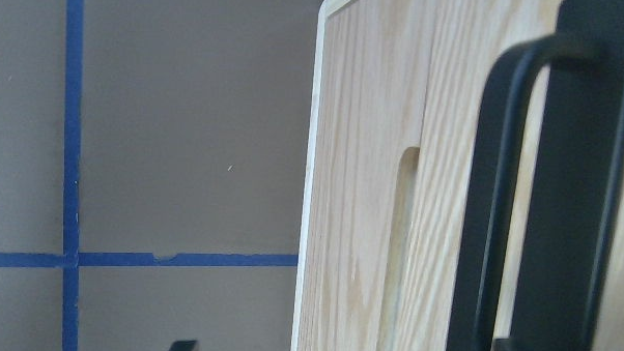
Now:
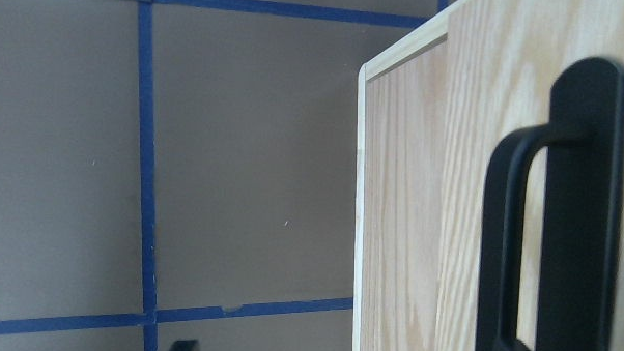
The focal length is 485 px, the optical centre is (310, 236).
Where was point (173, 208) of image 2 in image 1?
[102, 140]
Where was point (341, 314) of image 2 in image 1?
[283, 271]
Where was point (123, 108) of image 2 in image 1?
[48, 19]
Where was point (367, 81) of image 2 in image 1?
[327, 17]
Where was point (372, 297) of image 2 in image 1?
[316, 253]
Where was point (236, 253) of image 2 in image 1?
[172, 196]
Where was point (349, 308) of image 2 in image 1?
[292, 265]
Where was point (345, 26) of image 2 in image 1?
out of view
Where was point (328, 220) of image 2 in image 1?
[275, 168]
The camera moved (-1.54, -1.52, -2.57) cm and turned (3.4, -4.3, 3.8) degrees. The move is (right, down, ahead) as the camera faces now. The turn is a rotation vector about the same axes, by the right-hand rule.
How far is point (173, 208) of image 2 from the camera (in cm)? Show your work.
Same point in image 1: (102, 140)
Lens distortion: small
Corrected for the turn = (102, 140) rotated by (-3.4, 4.3, -3.8) degrees = (141, 184)
Disparity in x = 141 − 173 = -32 px
Pixels from centre = 141 − 310 = -169 px
Depth = (focal length × move right − pixels from centre × move ahead) / disparity = (485 × (-1.54) − (-169) × (-2.57)) / (-32) = (-746.9 − 434.33) / (-32) = -1181.23 / (-32) = 36.9 cm
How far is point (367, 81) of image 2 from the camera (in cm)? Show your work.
Same point in image 1: (327, 17)
Lens distortion: small
Corrected for the turn = (327, 17) rotated by (-3.4, 4.3, -3.8) degrees = (349, 48)
Disparity in y = 48 − 81 = -33 px
Pixels from centre = 48 − 236 = -188 px
Depth = (focal length × move down − pixels from centre × move ahead) / disparity = (485 × (-1.52) − (-188) × (-2.57)) / (-33) = (-737.2 − 483.16) / (-33) = -1220.36 / (-33) = 37.0 cm
